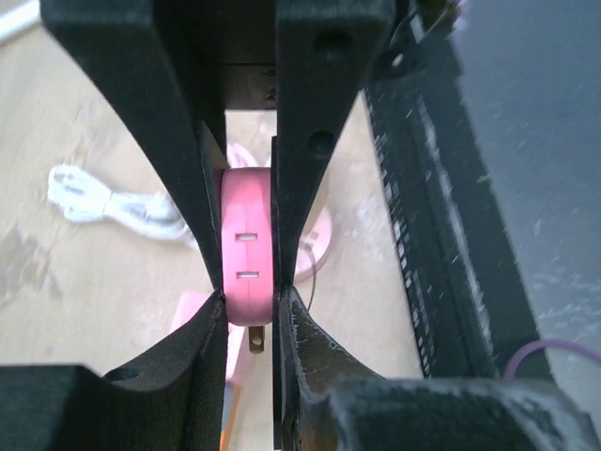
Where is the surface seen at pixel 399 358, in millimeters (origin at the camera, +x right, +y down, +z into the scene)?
(93, 126, 385)

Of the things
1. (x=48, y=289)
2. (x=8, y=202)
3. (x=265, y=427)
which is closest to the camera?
(x=265, y=427)

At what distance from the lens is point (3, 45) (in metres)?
0.585

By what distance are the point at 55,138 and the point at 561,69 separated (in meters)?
0.640

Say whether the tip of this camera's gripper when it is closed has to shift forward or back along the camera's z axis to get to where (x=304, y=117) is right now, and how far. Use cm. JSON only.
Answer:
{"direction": "back", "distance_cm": 5.0}

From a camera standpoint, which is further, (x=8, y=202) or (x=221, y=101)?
(x=8, y=202)

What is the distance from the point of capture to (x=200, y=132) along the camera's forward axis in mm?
109

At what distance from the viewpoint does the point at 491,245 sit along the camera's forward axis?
417 millimetres

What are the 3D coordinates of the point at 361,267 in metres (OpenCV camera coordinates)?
(0.062, 0.043, 0.422)

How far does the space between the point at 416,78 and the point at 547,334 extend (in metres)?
0.322

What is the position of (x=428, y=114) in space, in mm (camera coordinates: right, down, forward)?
(151, -132, 487)

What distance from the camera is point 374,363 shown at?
38.4cm

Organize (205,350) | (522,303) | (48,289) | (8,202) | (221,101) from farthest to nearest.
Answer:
(8,202) → (48,289) → (522,303) → (221,101) → (205,350)

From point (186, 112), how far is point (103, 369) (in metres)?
0.382

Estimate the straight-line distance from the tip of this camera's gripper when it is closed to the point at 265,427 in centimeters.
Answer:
27.0

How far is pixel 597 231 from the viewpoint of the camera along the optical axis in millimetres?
418

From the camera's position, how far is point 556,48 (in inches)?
20.31

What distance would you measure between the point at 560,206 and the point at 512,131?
0.100 m

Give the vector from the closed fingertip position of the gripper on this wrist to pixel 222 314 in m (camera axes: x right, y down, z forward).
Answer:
(-0.007, 0.000, -0.032)

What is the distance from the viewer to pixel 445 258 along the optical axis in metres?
0.416

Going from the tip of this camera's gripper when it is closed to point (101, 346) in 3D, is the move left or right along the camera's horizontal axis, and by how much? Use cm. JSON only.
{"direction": "left", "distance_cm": 18.8}

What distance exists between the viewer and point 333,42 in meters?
0.078

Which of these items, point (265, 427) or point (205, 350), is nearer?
point (205, 350)

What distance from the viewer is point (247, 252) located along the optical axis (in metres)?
0.132

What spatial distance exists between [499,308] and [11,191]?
570 millimetres

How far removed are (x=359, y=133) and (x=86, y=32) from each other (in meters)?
0.437

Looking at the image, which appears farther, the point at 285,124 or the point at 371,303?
the point at 371,303
